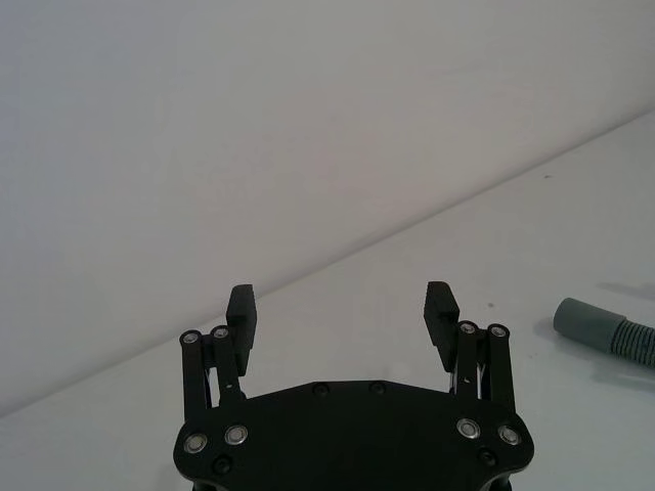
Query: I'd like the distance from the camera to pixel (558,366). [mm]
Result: ~268 mm
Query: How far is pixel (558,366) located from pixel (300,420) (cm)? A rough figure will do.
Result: ~24 cm
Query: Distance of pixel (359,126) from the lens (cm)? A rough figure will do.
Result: ~42 cm
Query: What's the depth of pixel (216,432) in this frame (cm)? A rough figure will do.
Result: ~10 cm
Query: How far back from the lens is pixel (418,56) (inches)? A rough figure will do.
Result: ~17 in
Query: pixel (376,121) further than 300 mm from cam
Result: yes
